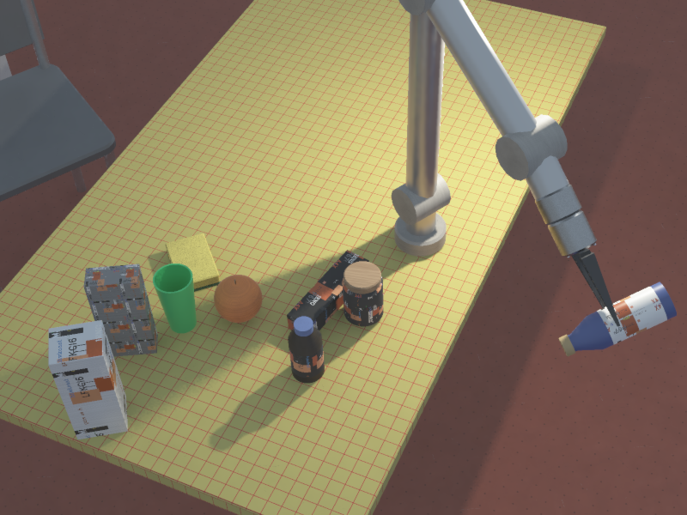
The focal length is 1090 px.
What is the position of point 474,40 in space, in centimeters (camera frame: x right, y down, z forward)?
(18.4, -30.5, 153.5)

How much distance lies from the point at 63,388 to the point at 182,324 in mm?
268

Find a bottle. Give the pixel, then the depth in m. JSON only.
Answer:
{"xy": [306, 351], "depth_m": 1.691}

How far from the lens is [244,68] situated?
2316 mm

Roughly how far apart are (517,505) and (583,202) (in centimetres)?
102.3

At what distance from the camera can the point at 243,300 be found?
1791 millimetres

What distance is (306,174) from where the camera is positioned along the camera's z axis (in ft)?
6.84

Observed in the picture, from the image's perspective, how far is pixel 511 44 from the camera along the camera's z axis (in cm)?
233.7

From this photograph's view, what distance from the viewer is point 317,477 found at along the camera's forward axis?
163.3 centimetres

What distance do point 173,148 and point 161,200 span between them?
0.15 meters

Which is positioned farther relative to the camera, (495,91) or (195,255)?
(195,255)

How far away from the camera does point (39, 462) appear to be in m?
2.63

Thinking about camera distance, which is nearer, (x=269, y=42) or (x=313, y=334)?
(x=313, y=334)

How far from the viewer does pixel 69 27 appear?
3.85 m

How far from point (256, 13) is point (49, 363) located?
3.803 ft

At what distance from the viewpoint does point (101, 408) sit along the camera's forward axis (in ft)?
5.41

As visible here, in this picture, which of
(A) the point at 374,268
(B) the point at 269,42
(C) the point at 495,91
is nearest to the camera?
(C) the point at 495,91

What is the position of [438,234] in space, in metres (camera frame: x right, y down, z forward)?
(0.167, -0.040, 1.915)
